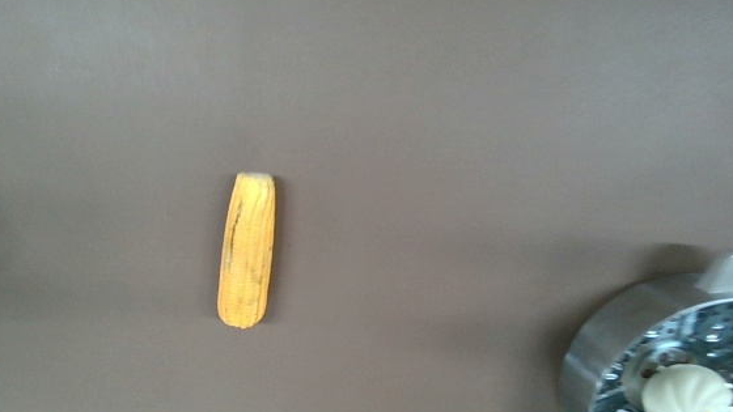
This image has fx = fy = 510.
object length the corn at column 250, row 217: 15.3 centimetres
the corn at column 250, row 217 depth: 48.0 centimetres
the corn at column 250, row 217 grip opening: 4.7 centimetres
